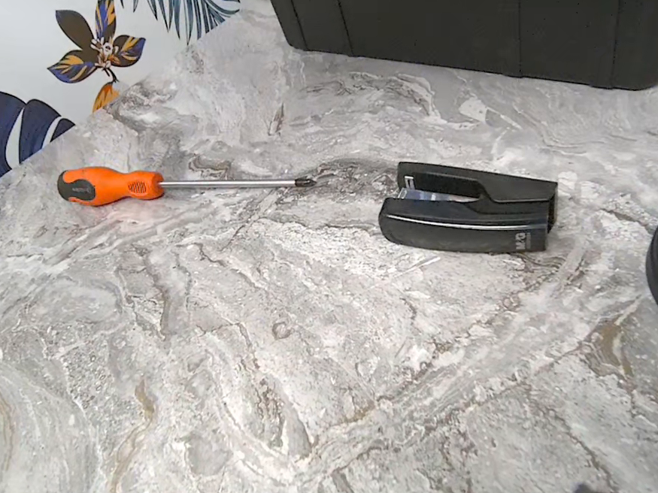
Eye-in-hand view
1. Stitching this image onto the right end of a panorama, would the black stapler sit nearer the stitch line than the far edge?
No.
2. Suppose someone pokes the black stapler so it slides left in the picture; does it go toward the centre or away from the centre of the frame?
Toward the centre.
